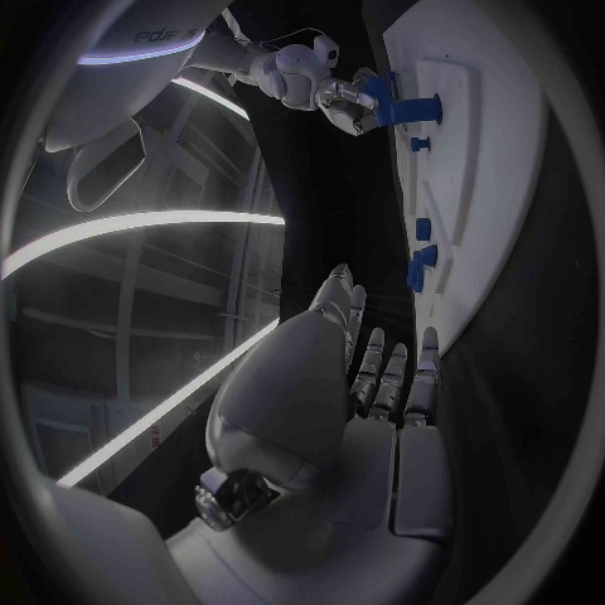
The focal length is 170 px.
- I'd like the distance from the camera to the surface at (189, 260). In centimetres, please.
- Approximately 201.0 cm.
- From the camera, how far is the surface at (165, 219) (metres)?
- 1.114 m from the camera.
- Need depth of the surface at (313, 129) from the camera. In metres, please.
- Looks like 1.051 m.
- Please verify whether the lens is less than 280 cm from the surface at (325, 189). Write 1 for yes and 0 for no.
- 1
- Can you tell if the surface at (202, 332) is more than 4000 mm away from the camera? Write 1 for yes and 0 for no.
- 0
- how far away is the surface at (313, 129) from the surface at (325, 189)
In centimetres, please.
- Straight line: 44.3 cm.
